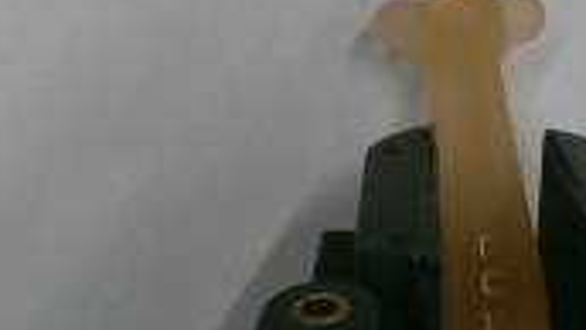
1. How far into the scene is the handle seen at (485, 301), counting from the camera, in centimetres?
8.0 centimetres
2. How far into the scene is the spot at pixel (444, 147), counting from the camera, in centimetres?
9.3 centimetres
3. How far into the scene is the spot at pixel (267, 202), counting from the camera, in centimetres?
11.7 centimetres
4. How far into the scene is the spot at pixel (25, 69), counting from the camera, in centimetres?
12.7 centimetres
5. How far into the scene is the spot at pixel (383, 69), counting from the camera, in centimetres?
12.0 centimetres
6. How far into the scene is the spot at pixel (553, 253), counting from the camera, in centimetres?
8.0 centimetres
